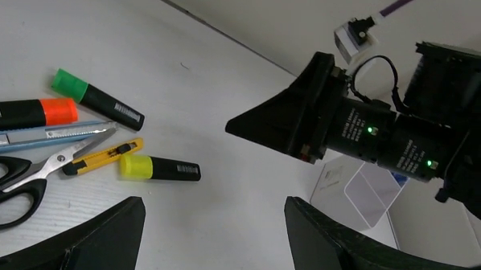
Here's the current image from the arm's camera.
<question>Let me know the depth of the yellow cutter at x=92, y=161.
(A) 1.36 metres
(B) 0.16 metres
(C) 0.33 metres
(D) 0.66 metres</question>
<answer>C</answer>
<question>remaining end effector advance to the green-ended black marker at x=67, y=83?
(A) 0.09 metres
(B) 0.19 metres
(C) 0.86 metres
(D) 0.41 metres</question>
<answer>B</answer>
<question>What lateral correction lines the TCP up with the orange-and-black marker at x=22, y=113?
(A) left 0.18 metres
(B) right 0.18 metres</question>
<answer>A</answer>
